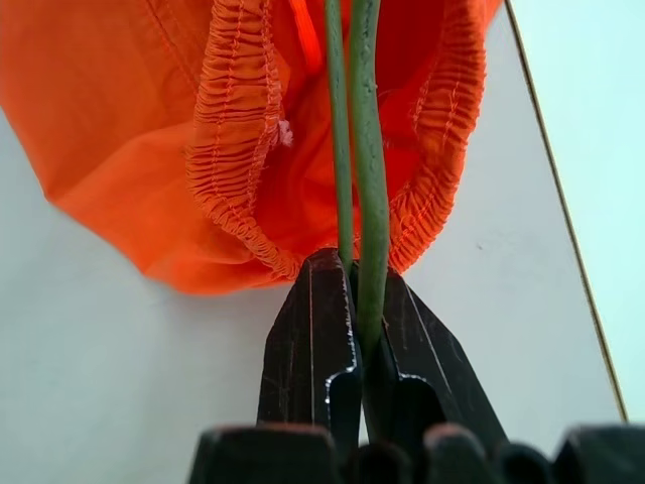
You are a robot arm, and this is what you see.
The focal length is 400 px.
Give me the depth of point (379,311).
Around 6.7 cm
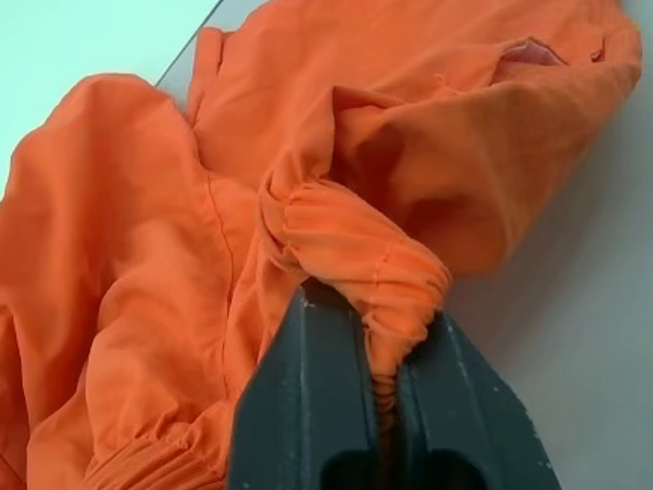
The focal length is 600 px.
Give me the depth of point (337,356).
Around 6.7 cm
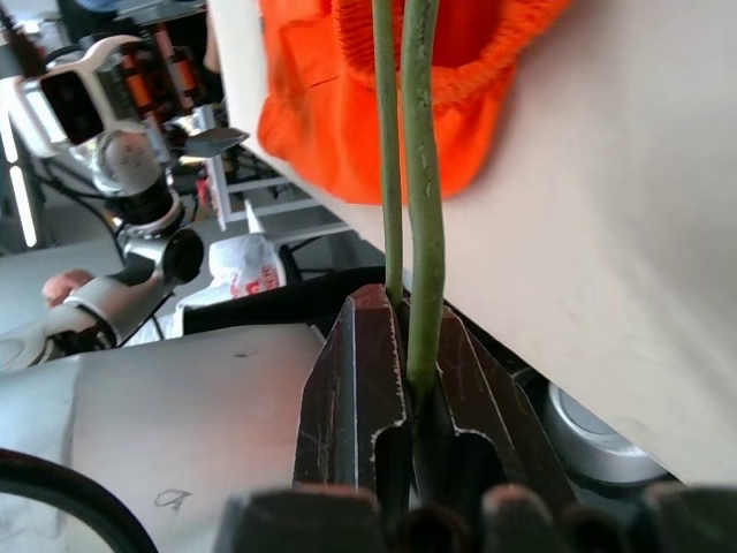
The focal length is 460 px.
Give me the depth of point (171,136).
Around 30.1 cm
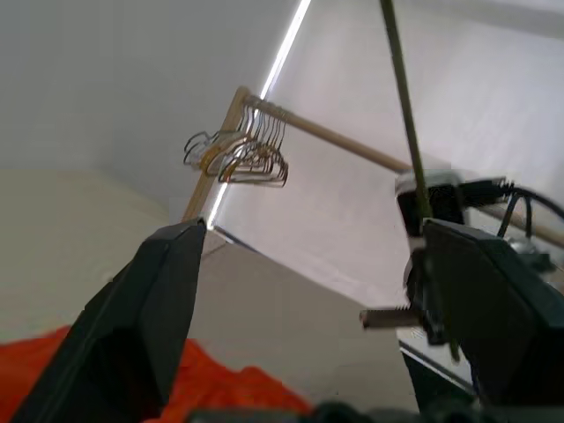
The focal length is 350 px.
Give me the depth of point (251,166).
Around 86.3 cm
